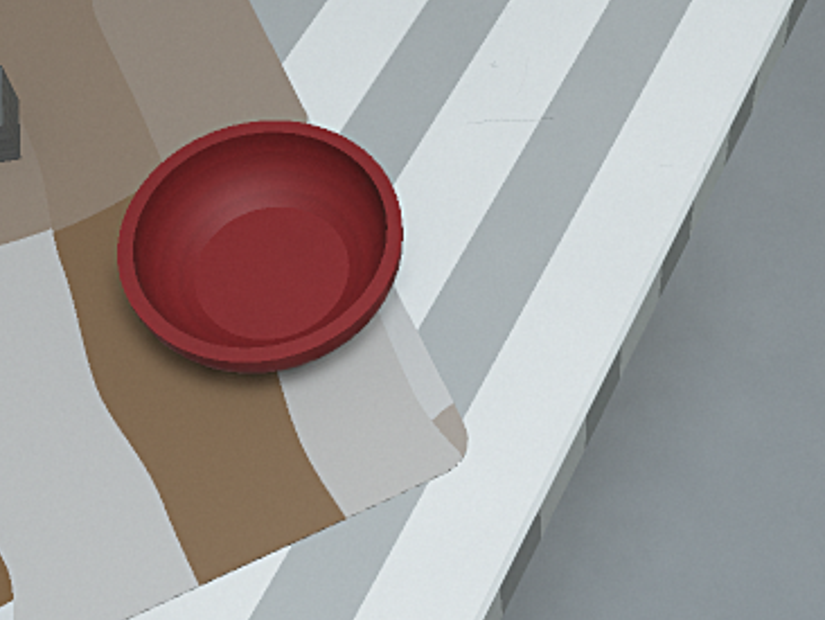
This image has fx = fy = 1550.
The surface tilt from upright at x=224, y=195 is 50 deg.
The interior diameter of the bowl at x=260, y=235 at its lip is 8 centimetres.
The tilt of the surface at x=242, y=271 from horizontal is 0 deg.
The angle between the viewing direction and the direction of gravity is 29 deg.
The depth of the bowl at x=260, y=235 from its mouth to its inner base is 2 centimetres.
